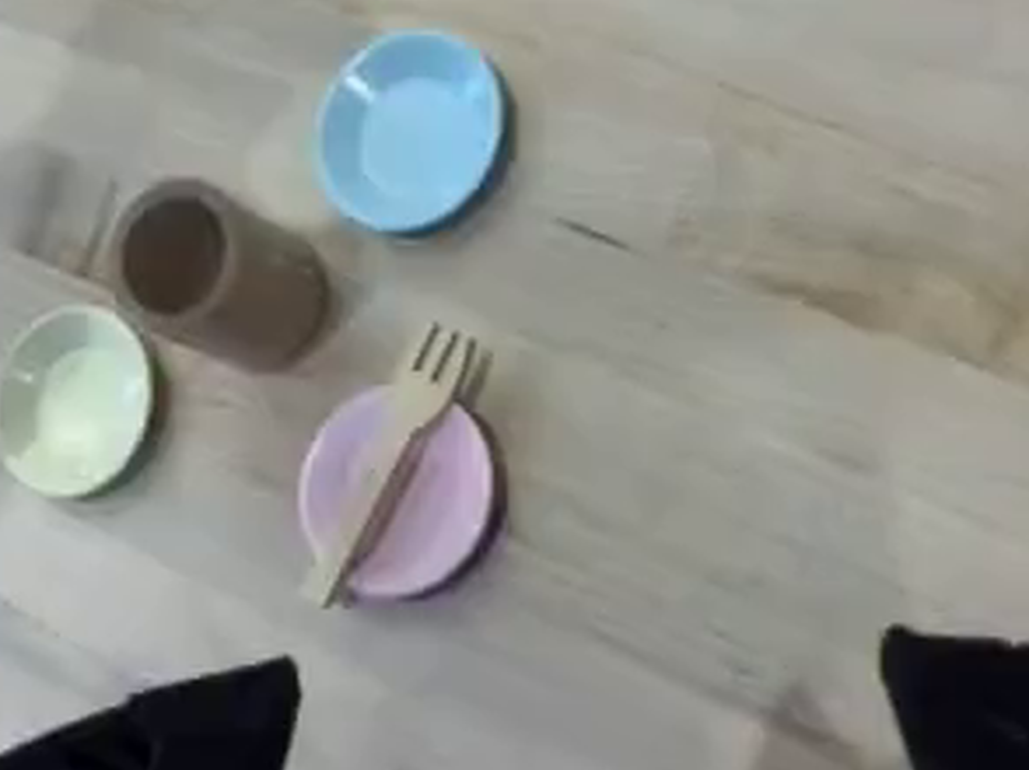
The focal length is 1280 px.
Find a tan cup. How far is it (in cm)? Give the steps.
Location: (218, 274)
Edges: (117, 233), (322, 315)
Size in the image = sqrt((322 - 117)^2 + (315 - 233)^2) = 221 px
Physical size: about 7.8 cm
Distance from the camera = focal length * physical size / size in the image = 1280 * 7.8 / 221 = 45.2 cm
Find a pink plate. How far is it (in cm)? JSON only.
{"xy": [435, 533], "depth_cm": 46.7}
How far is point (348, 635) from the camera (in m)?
0.48
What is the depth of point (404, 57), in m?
0.49
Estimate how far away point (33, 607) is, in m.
0.53
